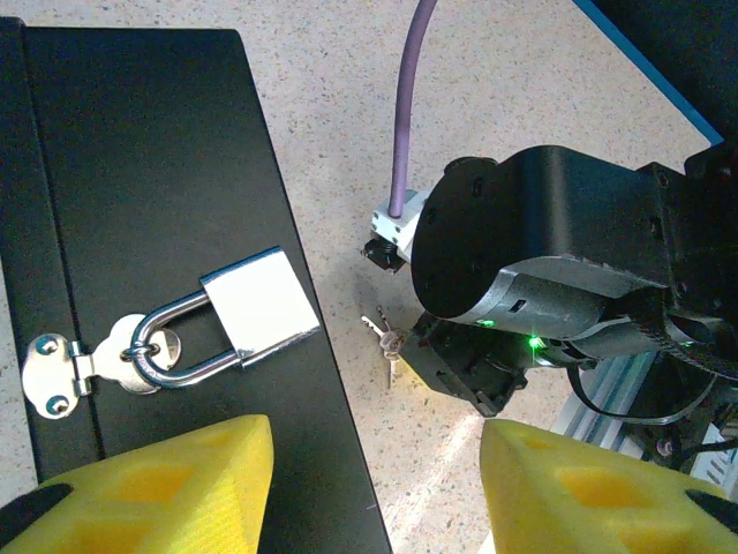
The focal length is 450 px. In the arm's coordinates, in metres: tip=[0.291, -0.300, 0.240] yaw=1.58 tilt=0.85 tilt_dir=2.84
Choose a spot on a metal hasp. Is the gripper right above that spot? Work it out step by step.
Metal hasp: pixel (58, 369)
Going straight down, the gripper lands at: (320, 435)
Gap right in the image ≈ -0.073 m
Gap up in the image ≈ 0.016 m
Image right, in the arm's axes = (cos(yaw), sin(yaw)) = (cos(1.58), sin(1.58)) = (-0.009, 1.000)
Image up, in the arm's axes = (-sin(yaw), cos(yaw)) = (-1.000, -0.009)
Move = gap right × image right + gap up × image up = -0.073 × (-0.009, 1.000) + 0.016 × (-1.000, -0.009) = (-0.015, -0.073) m
Goal = tip + move = (0.291, -0.300) + (-0.015, -0.073) = (0.276, -0.373) m
Distance to move = √((-0.015)² + (-0.073)²) = 0.075 m
Lined up (within 0.02 m)? 0.075 ≥ 0.02, so no
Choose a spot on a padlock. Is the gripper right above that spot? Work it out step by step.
Padlock: pixel (260, 306)
Going straight down, the gripper lands at: (320, 435)
Gap right in the image ≈ -0.023 m
Gap up in the image ≈ 0.035 m
Image right, in the arm's axes = (cos(yaw), sin(yaw)) = (cos(1.58), sin(1.58)) = (-0.009, 1.000)
Image up, in the arm's axes = (-sin(yaw), cos(yaw)) = (-1.000, -0.009)
Move = gap right × image right + gap up × image up = -0.023 × (-0.009, 1.000) + 0.035 × (-1.000, -0.009) = (-0.035, -0.023) m
Goal = tip + move = (0.291, -0.300) + (-0.035, -0.023) = (0.256, -0.323) m
Distance to move = √((-0.035)² + (-0.023)²) = 0.042 m
Lined up (within 0.02 m)? 0.042 ≥ 0.02, so no
